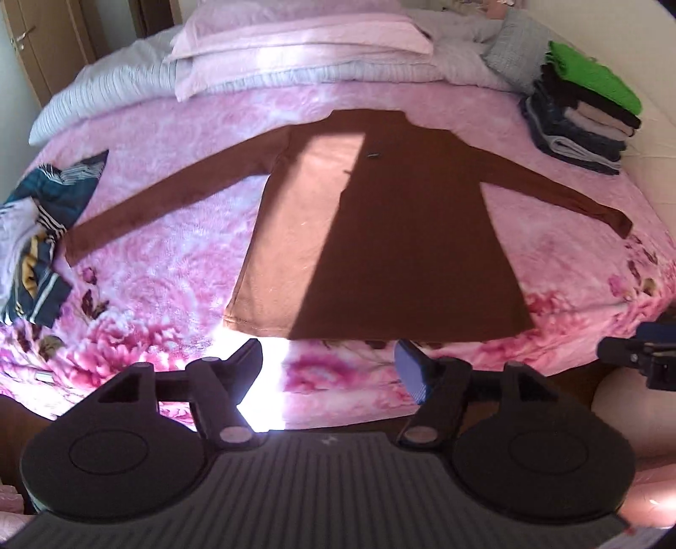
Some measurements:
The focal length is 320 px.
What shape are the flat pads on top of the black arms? Round, like discs.
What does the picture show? A brown long-sleeved top is spread flat on a pink floral bed in front of a black robot, with pillows and a stack of folded clothes on the bed.
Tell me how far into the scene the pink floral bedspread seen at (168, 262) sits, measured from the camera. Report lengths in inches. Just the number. 18.4
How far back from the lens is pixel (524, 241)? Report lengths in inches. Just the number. 19.9
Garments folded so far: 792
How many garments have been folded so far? 792 garments have been folded so far.
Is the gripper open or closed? The gripper jaws in view look open.
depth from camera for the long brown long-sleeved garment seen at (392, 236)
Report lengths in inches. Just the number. 19.9
